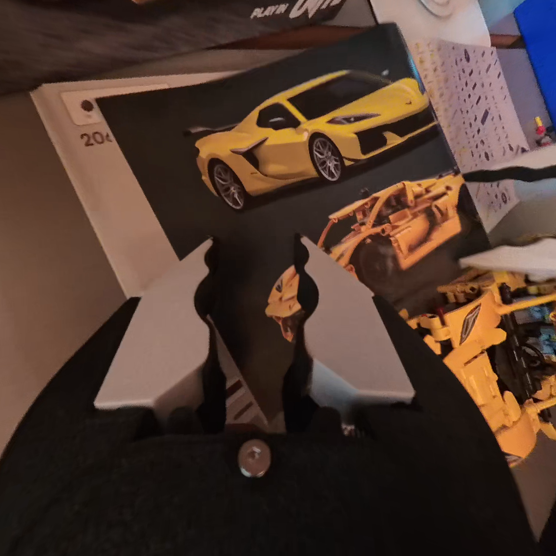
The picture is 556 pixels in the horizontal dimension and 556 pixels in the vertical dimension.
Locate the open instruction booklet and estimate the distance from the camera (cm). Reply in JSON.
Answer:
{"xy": [288, 148], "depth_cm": 18.2}

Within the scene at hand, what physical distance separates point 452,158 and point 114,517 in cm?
29.5

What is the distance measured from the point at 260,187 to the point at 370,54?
0.517ft

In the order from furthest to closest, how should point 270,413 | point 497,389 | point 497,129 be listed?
point 497,129 → point 497,389 → point 270,413

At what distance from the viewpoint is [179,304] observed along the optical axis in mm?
88

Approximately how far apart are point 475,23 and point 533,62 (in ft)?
0.531

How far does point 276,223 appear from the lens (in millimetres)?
175

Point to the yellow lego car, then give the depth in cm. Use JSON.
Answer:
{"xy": [488, 349], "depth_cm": 22.7}

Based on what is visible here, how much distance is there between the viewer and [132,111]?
0.138m

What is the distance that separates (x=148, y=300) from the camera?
0.089m

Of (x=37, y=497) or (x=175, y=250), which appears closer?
(x=37, y=497)

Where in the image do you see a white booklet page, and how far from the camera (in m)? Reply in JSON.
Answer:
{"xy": [102, 202], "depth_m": 0.128}

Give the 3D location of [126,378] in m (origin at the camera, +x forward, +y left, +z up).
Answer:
(0.066, 0.037, -0.024)

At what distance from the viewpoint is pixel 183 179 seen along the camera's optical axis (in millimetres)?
149

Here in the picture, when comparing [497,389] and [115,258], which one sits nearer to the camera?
[115,258]

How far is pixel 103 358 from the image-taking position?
0.070m

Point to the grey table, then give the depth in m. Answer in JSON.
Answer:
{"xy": [1, 256], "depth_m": 0.111}

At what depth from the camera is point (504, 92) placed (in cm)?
37.4

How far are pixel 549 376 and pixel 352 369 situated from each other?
295 mm

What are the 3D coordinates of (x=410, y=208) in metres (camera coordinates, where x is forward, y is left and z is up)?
(0.218, -0.100, 0.055)

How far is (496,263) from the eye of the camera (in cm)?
21.2
